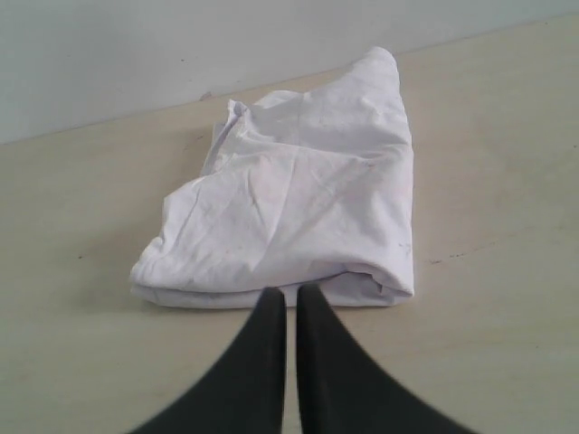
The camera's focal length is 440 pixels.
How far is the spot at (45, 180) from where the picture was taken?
24.5 inches
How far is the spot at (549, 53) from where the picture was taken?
20.9 inches
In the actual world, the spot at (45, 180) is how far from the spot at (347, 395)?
25.8 inches
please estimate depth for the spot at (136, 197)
20.5 inches
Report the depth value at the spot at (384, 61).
21.2 inches
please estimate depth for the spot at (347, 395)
2.7 inches
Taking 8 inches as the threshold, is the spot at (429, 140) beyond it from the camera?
yes
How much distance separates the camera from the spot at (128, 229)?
18.6 inches
